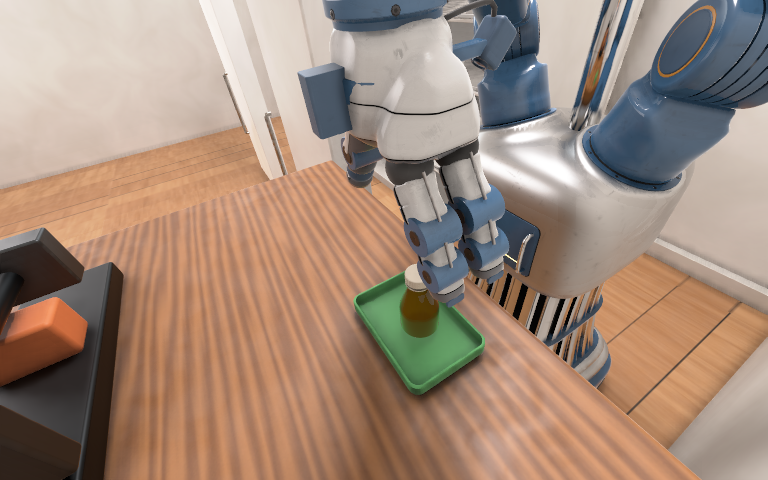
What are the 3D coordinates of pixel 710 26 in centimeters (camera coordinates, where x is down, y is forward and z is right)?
(-23.8, 35.0, 36.5)

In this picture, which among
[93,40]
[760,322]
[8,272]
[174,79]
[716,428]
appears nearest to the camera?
[8,272]

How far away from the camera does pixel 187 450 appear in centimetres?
27.5

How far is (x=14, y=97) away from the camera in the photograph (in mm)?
2571

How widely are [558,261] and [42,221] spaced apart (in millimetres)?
3321

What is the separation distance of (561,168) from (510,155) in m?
0.10

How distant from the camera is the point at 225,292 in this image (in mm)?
416

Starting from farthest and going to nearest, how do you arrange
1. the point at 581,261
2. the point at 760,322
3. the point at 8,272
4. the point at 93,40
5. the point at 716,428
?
the point at 93,40 → the point at 760,322 → the point at 716,428 → the point at 581,261 → the point at 8,272

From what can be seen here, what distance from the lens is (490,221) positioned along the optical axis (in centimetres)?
17.4

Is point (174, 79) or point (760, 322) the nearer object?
point (760, 322)

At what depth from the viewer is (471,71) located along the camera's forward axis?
1459mm

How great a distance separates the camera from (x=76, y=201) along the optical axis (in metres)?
2.50

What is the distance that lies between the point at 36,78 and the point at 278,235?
3.64 meters

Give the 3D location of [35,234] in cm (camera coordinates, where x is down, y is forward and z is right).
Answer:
(-0.6, 32.8, -36.5)

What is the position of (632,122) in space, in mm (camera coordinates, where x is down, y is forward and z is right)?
(-165, 440, 349)

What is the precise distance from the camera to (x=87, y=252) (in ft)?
1.68

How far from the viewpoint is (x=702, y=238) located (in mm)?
1347

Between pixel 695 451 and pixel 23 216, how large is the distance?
3.87 m

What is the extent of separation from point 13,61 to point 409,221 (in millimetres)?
3983

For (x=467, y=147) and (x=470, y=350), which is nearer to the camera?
(x=467, y=147)

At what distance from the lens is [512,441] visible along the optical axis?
0.26 meters

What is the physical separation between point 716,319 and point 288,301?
5.505 ft

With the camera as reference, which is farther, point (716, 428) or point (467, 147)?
point (716, 428)
